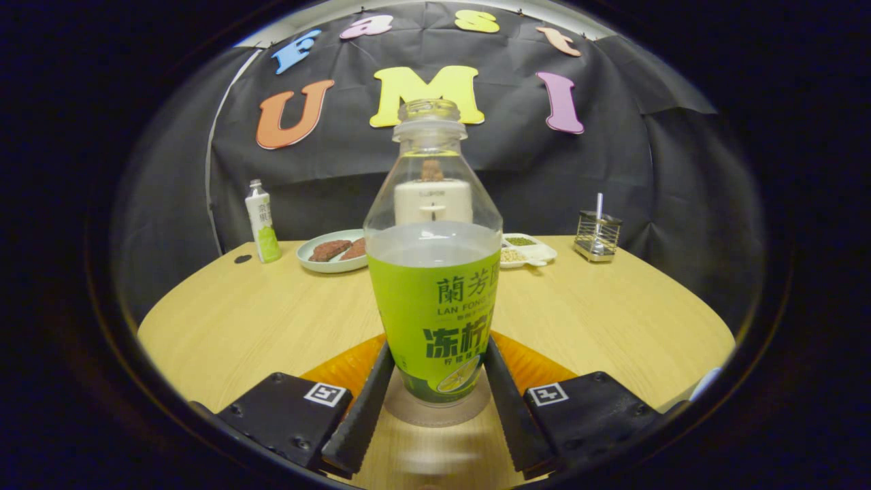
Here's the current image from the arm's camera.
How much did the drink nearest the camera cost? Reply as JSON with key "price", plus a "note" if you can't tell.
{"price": null, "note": "can't tell the price from the photo"}
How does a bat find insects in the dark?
Many bats use echolocation, making high-pitched calls and listening for the echoes.
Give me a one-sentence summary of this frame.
A gripper's jaws are around a clear bottle with a green label on a wooden table, with a plate of brown food, another bottle and a few other items behind it, and colorful letters on a black backdrop.
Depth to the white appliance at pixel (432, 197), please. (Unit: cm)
Depth: 7.8 cm.
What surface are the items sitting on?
a light wooden tabletop
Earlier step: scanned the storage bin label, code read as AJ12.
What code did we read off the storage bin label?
The storage bin label code was AJ12.
